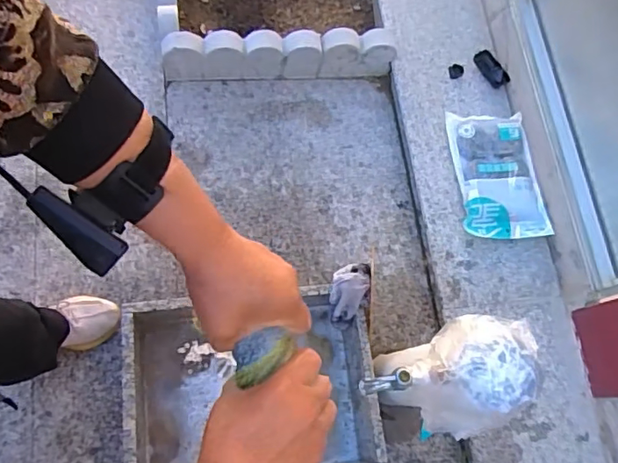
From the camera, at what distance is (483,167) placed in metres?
1.305

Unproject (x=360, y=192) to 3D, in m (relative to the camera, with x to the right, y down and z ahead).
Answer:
(0.128, -0.097, 1.349)

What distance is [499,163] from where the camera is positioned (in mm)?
1308

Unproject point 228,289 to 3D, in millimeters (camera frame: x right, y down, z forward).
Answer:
(-58, 42, 391)

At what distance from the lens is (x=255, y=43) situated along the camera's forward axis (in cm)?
129.1

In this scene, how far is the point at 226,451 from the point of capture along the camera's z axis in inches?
14.69

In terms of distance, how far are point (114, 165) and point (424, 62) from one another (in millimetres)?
1224

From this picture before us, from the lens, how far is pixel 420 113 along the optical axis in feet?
4.481

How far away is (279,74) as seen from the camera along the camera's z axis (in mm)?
1379

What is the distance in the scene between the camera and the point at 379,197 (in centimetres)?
135.3

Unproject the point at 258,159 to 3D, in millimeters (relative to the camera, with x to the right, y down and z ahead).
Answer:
(-124, -178, 1337)

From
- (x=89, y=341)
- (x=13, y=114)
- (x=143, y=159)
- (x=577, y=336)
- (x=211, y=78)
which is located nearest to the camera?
(x=13, y=114)

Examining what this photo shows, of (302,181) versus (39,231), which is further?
(302,181)

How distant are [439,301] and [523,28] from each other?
72.5 centimetres

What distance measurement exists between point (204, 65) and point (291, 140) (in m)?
0.273

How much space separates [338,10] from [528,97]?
22.41 inches

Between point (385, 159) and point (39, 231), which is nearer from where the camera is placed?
point (39, 231)

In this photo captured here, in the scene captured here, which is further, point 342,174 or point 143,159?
point 342,174

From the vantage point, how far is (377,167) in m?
1.379

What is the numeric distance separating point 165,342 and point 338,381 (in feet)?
1.231

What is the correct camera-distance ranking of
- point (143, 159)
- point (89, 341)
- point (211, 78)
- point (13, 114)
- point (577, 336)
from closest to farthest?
point (13, 114) → point (143, 159) → point (89, 341) → point (577, 336) → point (211, 78)

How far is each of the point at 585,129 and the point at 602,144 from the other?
57mm

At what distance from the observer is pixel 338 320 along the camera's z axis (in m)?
1.105
